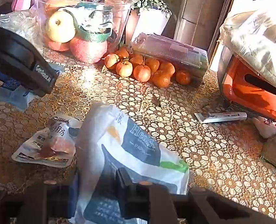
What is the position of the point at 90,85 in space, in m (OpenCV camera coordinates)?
(-0.087, -0.049, 0.443)

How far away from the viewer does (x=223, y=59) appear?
1.646 feet

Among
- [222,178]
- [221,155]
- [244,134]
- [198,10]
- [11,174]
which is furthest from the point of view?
[198,10]

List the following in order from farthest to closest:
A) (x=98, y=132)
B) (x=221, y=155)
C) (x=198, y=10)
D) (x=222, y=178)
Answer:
(x=198, y=10)
(x=221, y=155)
(x=222, y=178)
(x=98, y=132)

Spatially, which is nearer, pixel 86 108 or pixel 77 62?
pixel 86 108

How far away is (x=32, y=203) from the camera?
0.240 ft

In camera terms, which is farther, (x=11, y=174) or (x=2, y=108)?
(x=2, y=108)

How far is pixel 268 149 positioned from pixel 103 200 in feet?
1.262

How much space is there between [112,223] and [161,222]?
0.071 m

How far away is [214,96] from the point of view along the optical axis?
0.527 m

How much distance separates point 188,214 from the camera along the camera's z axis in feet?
0.290

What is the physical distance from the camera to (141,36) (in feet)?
1.920

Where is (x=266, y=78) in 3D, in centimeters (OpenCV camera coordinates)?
(23.8, -6.1, 39.8)

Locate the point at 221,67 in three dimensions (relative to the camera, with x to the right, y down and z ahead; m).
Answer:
(0.190, -0.099, 0.518)

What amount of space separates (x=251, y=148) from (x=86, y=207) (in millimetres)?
366

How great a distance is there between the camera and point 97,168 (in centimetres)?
13.4

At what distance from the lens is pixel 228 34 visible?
1.372 feet

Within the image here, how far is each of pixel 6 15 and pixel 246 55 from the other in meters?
0.501

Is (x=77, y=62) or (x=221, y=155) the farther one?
(x=77, y=62)

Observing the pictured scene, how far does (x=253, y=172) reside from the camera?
35.1 centimetres

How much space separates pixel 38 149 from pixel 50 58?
0.944 ft

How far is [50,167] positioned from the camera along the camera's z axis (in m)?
0.271

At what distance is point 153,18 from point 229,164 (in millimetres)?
1403
